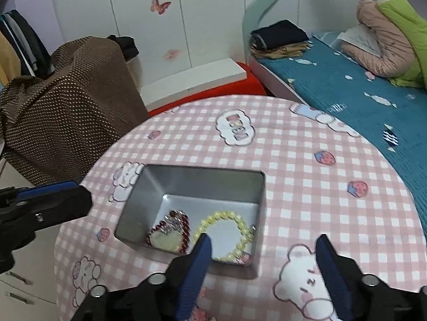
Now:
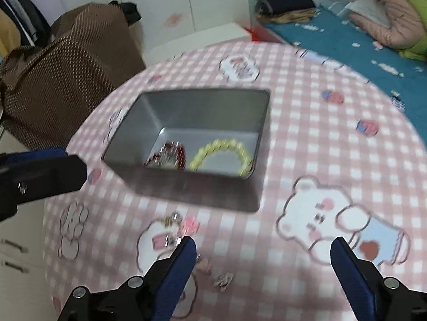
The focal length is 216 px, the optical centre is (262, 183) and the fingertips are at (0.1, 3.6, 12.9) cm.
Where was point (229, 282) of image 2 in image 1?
out of view
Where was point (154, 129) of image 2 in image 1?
[157, 194]
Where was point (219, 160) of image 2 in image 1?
[221, 228]
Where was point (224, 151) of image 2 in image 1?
[224, 220]
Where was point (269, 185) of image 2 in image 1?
[266, 254]
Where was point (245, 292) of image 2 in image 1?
out of view
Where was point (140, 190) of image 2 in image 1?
[150, 256]
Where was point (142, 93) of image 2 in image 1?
[144, 164]
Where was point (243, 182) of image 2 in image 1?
[243, 265]
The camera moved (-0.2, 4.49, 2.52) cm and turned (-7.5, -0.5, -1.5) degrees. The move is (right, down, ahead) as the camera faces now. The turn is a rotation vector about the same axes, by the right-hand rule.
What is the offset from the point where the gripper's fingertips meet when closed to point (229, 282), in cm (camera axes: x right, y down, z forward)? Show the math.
Same point in image 1: out of view, so can't triangulate
Depth by eye ≈ 17.0 cm
Right of the camera ≈ -2.9 cm
Down from the camera ≈ 8.5 cm
Offset = (right, down, depth) − fingertips = (-2.9, 8.5, 17.0) − (0.1, 3.6, 12.9) = (-3.0, 4.9, 4.1) cm
Would the fingertips close on that exact spot? no
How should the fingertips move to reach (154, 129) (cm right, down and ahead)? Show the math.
Same point in image 1: (157, 194)
Lens distortion: too large to triangulate
Depth by eye ≈ 23.6 cm
Right of the camera ≈ -13.3 cm
Down from the camera ≈ -6.6 cm
Offset = (right, down, depth) − fingertips = (-13.3, -6.6, 23.6) − (0.1, 3.6, 12.9) = (-13.4, -10.2, 10.7) cm
Would the fingertips close on that exact spot? no
